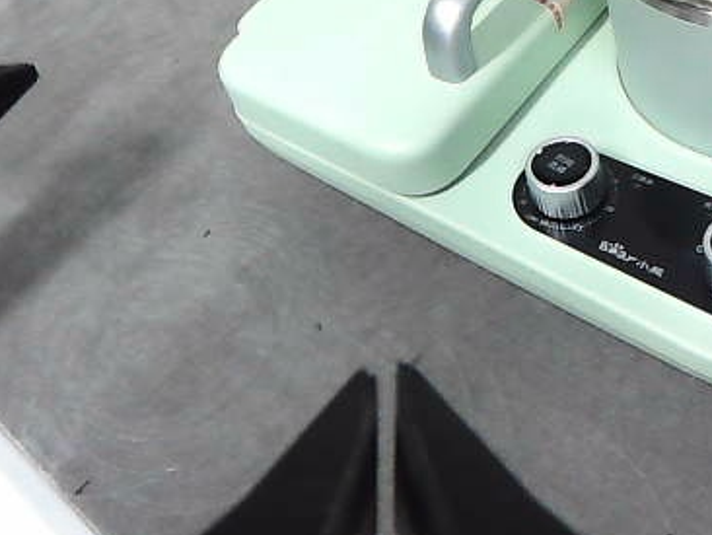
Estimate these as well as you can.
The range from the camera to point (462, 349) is 43.6 centimetres.
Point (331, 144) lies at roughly 43.8 centimetres from the camera.
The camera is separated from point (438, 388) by 42.9 centimetres.
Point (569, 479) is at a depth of 38.5 centimetres.
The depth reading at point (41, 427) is 49.7 centimetres.
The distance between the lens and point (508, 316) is 43.8 centimetres.
